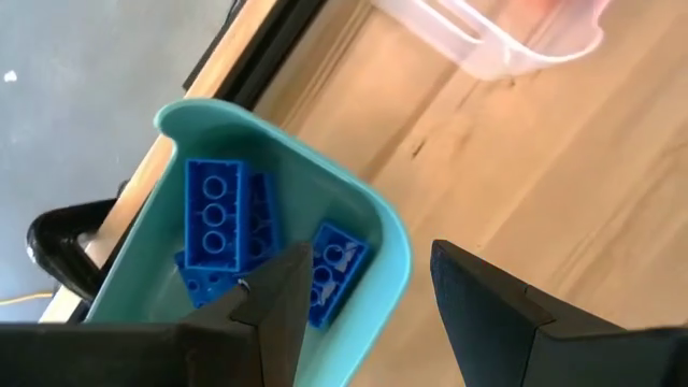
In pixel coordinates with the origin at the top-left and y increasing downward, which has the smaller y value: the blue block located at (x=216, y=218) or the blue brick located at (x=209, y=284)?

the blue block

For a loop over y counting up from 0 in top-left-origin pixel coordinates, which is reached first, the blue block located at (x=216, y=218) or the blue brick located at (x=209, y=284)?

the blue block

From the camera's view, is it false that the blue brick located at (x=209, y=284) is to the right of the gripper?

yes

